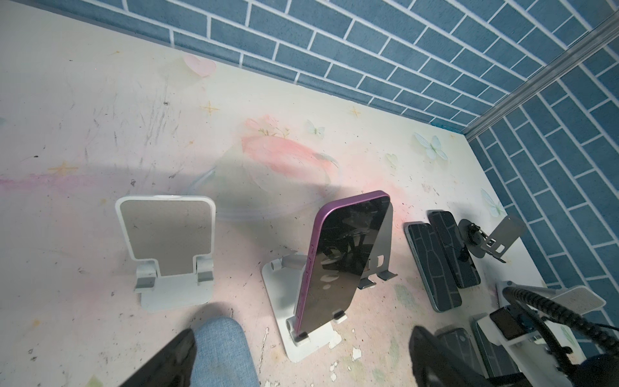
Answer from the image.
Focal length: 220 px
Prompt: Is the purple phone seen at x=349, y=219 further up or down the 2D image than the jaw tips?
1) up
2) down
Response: 1

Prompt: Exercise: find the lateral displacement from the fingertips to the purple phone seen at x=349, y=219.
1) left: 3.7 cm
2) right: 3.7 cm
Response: 2

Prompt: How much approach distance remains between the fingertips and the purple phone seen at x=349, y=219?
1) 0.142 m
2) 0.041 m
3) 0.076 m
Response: 3

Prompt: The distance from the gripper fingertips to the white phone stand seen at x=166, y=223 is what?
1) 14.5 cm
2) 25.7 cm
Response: 1

